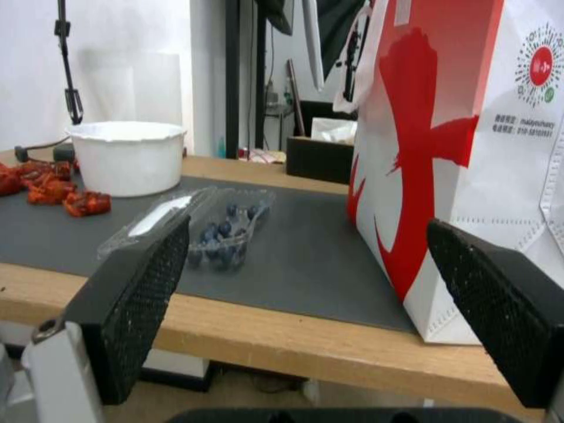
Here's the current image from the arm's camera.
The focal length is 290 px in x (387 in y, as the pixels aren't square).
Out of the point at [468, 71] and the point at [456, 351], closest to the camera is the point at [468, 71].
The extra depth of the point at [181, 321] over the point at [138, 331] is 20.1 cm.
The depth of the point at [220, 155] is 115.7 cm.
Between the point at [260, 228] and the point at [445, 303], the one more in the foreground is the point at [445, 303].
